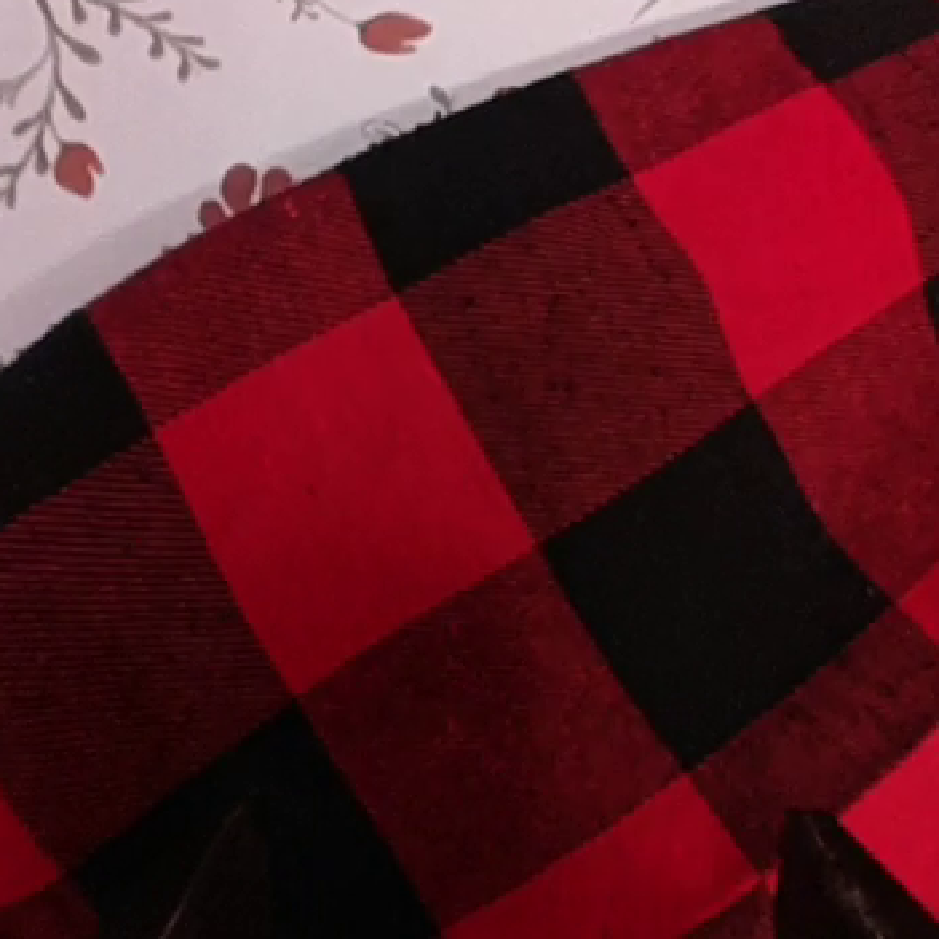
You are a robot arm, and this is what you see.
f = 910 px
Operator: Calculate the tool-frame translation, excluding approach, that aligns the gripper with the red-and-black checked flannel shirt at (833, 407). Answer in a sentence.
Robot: The horizontal and vertical correction to target the red-and-black checked flannel shirt is 4.9 cm to the right and 2.6 cm up.
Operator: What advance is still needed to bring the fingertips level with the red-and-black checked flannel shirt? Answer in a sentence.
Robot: The along-axis distance from the fingertips to the red-and-black checked flannel shirt works out to 6.1 cm.
